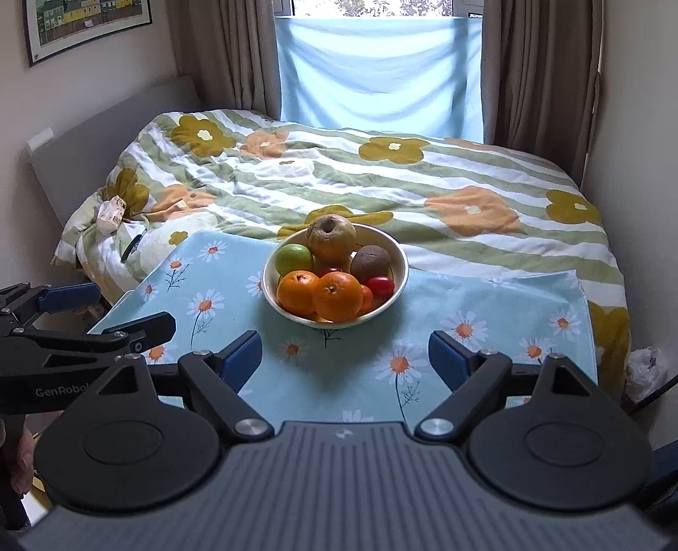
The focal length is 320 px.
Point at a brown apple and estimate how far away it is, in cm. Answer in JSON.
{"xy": [330, 236], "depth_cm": 43.0}
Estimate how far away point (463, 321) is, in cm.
38.1
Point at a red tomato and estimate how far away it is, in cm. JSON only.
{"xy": [382, 285], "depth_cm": 39.7}
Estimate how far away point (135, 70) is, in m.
1.18
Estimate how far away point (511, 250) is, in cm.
72.2
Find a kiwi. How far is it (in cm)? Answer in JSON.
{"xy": [370, 262], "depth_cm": 42.1}
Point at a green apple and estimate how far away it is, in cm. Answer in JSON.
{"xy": [293, 257], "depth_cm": 42.4}
